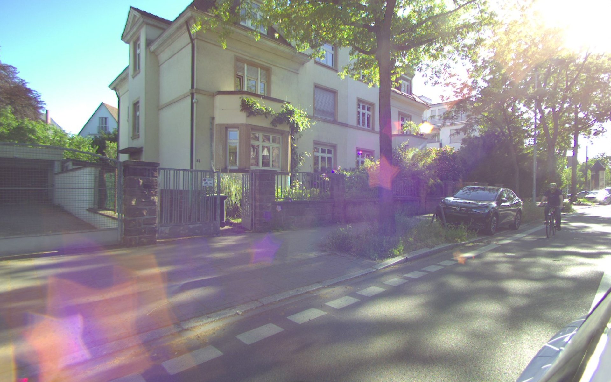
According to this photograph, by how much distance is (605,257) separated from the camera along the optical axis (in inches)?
275

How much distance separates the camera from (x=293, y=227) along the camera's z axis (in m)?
9.94

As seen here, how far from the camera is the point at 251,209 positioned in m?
9.36

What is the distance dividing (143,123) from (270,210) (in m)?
10.2

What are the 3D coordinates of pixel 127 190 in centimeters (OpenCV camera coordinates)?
(-383, 7, 694)

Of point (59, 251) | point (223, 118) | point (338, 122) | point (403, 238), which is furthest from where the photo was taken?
point (338, 122)

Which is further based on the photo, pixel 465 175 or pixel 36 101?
pixel 36 101

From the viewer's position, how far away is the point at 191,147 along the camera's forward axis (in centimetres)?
1314

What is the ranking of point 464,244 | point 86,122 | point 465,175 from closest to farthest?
point 464,244 < point 465,175 < point 86,122

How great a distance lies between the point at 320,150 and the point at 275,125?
189 inches

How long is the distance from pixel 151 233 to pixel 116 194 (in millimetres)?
2086

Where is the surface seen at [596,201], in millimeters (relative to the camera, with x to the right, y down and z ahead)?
(28542, 1344, 30588)

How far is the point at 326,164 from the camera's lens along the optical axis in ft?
61.9

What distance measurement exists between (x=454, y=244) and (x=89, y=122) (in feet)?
200

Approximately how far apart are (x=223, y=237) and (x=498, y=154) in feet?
83.5

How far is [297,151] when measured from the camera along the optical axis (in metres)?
17.0

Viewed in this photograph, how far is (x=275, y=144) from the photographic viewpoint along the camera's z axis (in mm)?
14625

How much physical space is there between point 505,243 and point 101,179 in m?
12.1

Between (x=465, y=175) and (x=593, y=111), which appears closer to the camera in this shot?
(x=465, y=175)

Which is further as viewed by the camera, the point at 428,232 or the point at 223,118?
the point at 223,118

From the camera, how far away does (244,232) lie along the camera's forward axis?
9.06m

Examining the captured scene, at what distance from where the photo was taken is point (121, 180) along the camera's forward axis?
22.8 ft

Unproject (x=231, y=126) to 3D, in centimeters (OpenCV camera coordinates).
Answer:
(-298, -252, 1349)
